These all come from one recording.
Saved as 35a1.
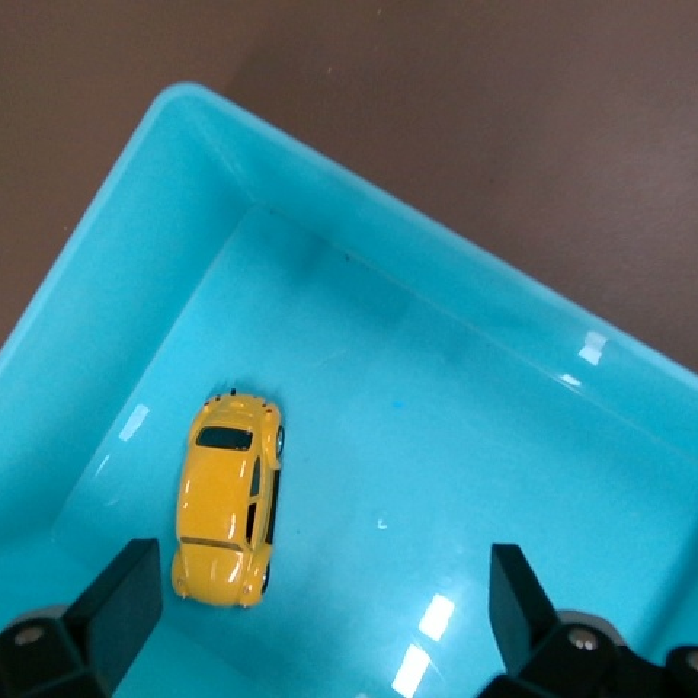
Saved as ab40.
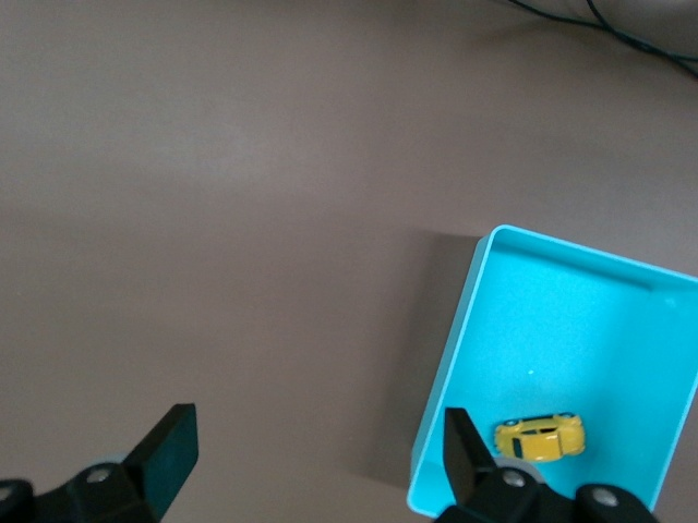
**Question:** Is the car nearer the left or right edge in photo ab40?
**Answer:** Right.

